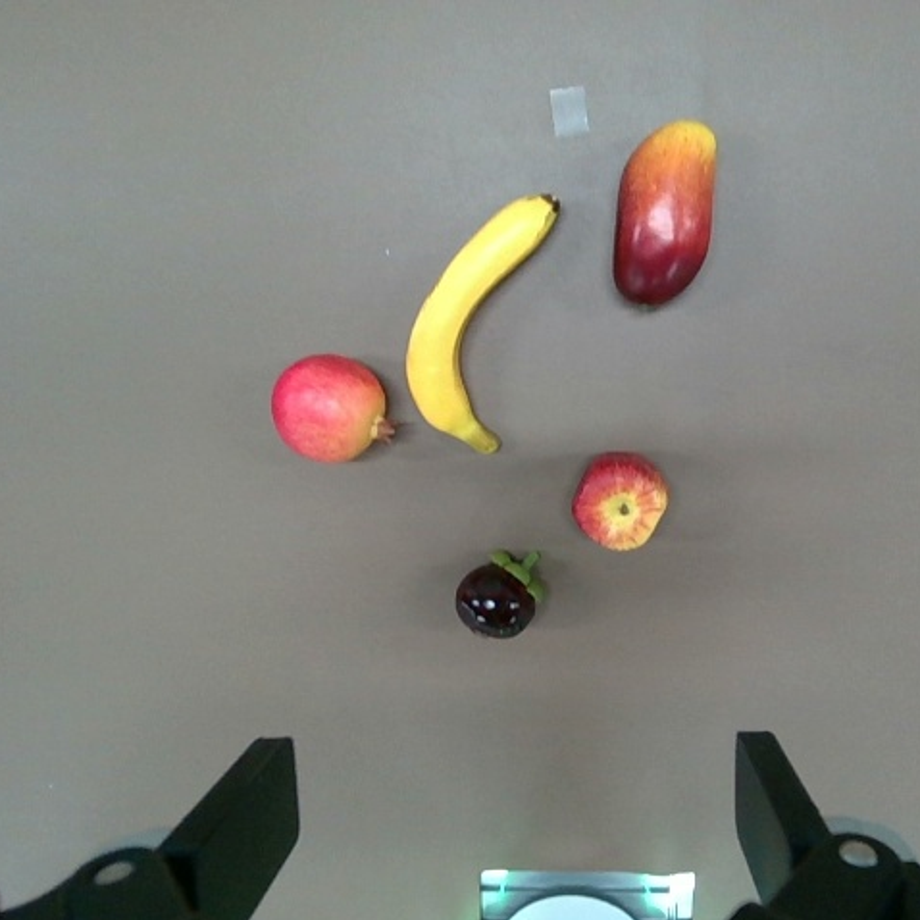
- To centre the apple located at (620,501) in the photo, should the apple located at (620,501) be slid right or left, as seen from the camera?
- Left
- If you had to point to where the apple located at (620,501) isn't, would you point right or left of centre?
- Left
